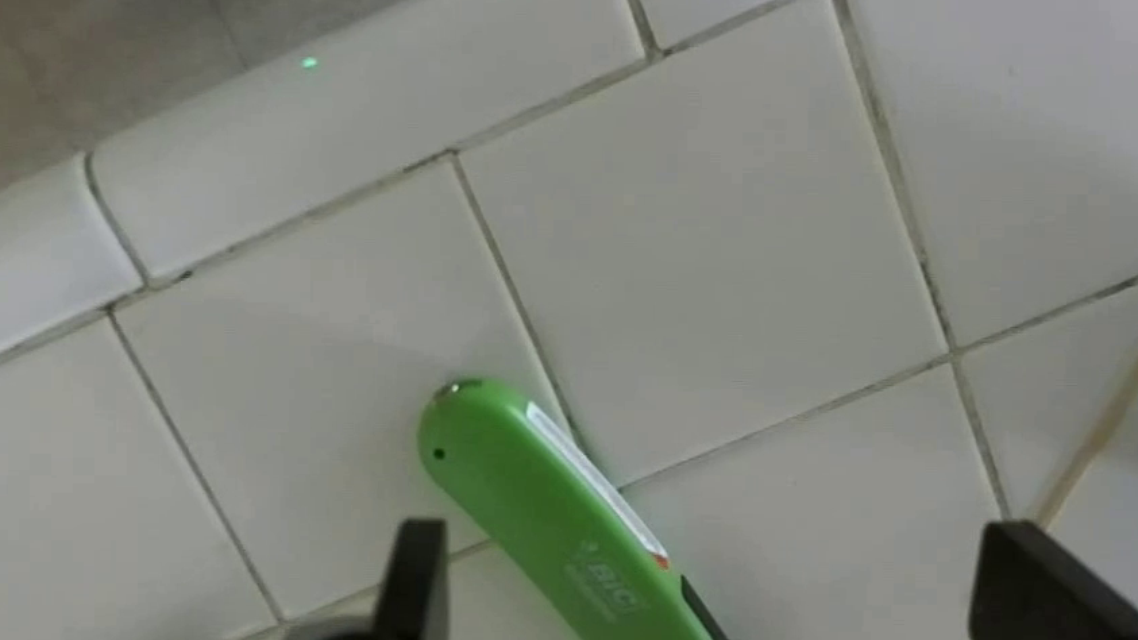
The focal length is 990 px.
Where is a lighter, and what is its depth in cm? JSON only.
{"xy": [554, 538], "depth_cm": 28.4}
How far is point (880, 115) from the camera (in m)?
0.275
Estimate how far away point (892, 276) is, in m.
0.289
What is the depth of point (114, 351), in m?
0.295
